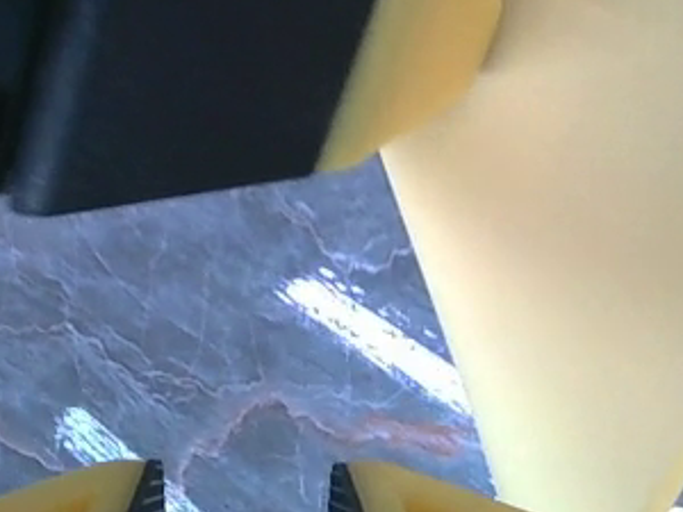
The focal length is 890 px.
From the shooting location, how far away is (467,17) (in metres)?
0.12

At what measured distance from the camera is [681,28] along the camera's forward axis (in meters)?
0.12

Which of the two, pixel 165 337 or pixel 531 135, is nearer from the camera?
pixel 531 135

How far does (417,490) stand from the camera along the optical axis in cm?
8.5

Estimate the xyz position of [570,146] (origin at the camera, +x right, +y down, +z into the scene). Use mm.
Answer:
(33, -16, 132)

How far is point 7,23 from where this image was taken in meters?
0.09

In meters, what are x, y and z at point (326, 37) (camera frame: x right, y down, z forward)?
(-0.002, -0.025, 0.099)

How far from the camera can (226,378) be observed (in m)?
0.18

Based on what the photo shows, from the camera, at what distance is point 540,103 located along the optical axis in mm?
132

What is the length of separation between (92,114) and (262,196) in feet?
0.24

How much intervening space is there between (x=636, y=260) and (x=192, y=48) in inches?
2.84

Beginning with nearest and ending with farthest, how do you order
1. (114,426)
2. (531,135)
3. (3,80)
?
(3,80)
(531,135)
(114,426)

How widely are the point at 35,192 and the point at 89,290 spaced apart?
0.10 meters

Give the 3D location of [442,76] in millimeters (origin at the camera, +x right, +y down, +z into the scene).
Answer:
(14, -25, 121)

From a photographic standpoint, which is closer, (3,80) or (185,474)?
(3,80)

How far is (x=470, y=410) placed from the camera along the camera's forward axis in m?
0.15

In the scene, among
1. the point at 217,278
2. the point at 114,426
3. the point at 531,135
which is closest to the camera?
the point at 531,135

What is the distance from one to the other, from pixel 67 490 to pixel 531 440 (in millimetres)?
84

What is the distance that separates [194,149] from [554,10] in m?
0.06

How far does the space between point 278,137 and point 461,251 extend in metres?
0.05

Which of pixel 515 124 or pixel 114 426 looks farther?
pixel 114 426

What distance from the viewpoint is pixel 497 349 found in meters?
0.14

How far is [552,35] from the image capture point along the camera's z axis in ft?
0.42
